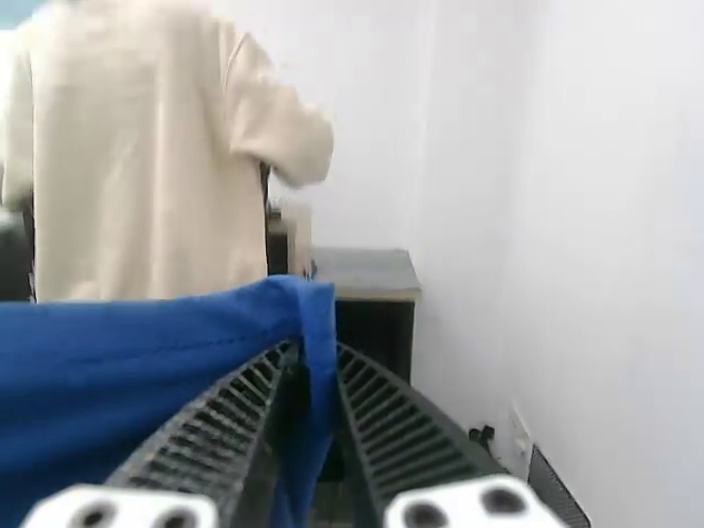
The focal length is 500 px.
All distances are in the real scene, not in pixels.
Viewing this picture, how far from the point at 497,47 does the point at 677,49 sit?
1.831 feet

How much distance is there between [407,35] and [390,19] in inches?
2.30

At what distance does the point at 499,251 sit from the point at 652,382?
58.6 cm

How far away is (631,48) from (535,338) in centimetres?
61.9

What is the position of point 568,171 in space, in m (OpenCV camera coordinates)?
(0.419, -0.179, 0.982)

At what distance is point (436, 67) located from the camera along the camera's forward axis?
1.268 metres

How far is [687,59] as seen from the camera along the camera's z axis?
2.239ft

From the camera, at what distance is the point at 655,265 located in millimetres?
759

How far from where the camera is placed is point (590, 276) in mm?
928

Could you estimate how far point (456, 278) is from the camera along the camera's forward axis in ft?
4.567

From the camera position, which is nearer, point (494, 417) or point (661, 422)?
point (661, 422)

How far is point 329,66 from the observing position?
134.3 cm

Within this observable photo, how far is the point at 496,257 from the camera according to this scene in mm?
1324

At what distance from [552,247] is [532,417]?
409 mm

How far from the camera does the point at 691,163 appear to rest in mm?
686

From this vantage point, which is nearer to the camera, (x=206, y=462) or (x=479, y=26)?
(x=206, y=462)

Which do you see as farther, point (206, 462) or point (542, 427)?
point (542, 427)

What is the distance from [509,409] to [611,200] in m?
0.657

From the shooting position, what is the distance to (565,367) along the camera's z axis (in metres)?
1.025

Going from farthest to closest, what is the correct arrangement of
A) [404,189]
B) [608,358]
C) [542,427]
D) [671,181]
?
[404,189] → [542,427] → [608,358] → [671,181]

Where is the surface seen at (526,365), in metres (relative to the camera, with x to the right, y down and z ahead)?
(0.409, 0.237, 1.195)

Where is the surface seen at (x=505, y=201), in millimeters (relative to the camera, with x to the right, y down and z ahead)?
(386, -157, 1273)

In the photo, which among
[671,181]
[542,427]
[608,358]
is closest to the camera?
[671,181]
